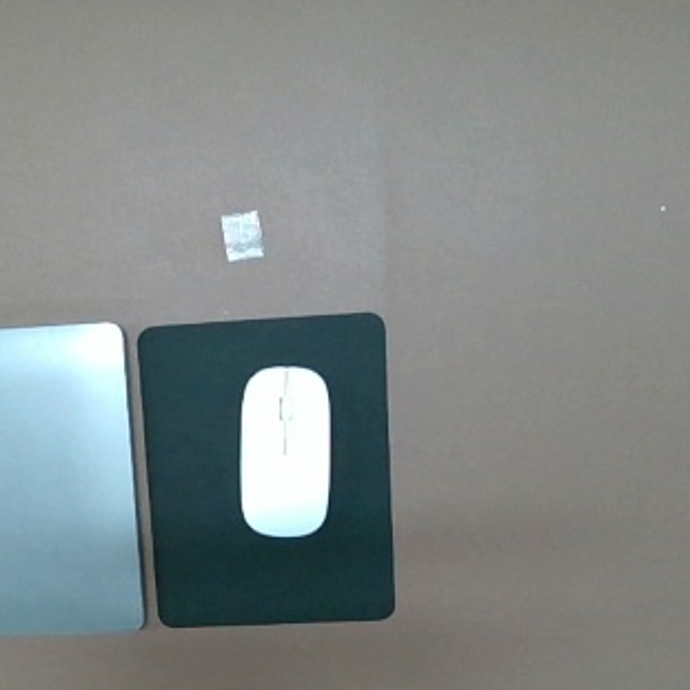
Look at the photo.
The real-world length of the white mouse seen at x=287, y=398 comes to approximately 0.114 meters.
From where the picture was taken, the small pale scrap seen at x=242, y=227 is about 0.554 meters away.
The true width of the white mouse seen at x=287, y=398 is 0.059 meters.
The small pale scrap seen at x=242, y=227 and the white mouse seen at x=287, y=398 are 0.114 meters apart.
